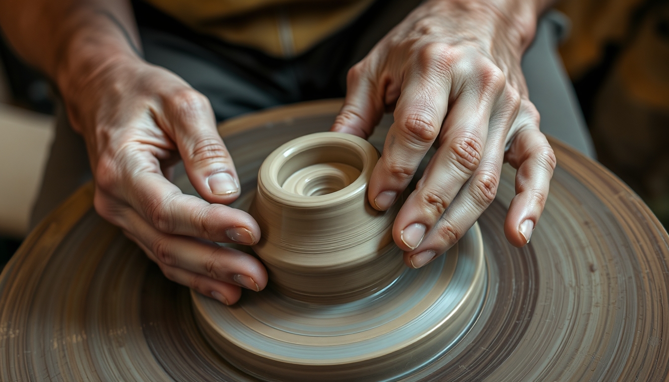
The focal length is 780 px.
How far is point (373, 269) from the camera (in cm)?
45.7
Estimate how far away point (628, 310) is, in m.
0.451
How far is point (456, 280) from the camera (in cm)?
47.1
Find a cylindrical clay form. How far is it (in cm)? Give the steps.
Location: (324, 221)
Edges: (302, 137), (344, 301)
Apparent size = √((344 - 302)² + (301 - 137)²) = 169 px
Real size ≈ 9.9 cm
Distance from the camera = focal length · real size / apparent size = 780 · 9.9 / 169 = 45.7 cm
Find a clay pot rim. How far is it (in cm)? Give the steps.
Location: (303, 146)
Edges: (258, 182), (377, 156)
Apparent size = √((377 - 258)² + (182 - 156)²) = 122 px
Real size ≈ 7.3 cm
Distance from the camera = focal length · real size / apparent size = 780 · 7.3 / 122 = 46.7 cm
